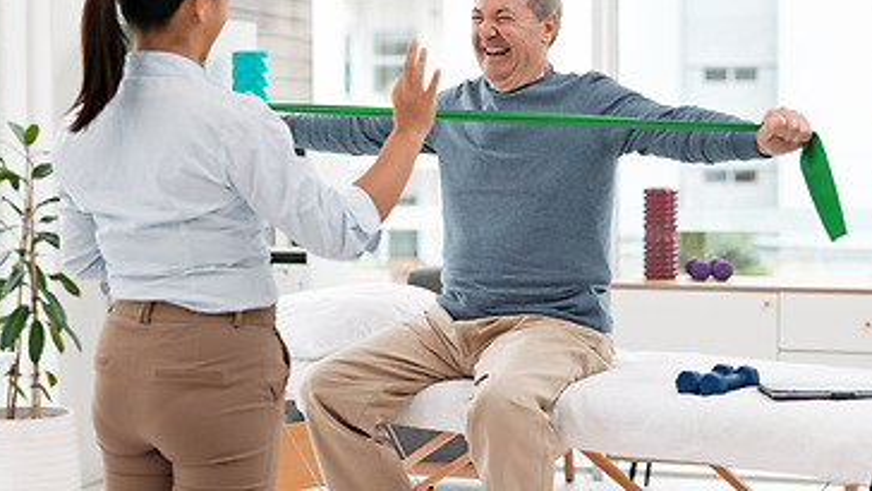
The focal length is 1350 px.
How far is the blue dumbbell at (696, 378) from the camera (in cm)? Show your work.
Opposite edges: (674, 383), (733, 372)
Real size ≈ 12.2 cm
Size in pixels = sqrt((733 - 674)^2 + (383 - 372)^2) = 60 px
Depth = focal length * real size / size in pixels = 1350 * 12.2 / 60 = 274.5 cm
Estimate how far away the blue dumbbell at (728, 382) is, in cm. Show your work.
Opposite edges: (697, 385), (758, 371)
Real size ≈ 12.8 cm
Size in pixels = sqrt((758 - 697)^2 + (385 - 371)^2) = 63 px
Depth = focal length * real size / size in pixels = 1350 * 12.8 / 63 = 274.3 cm
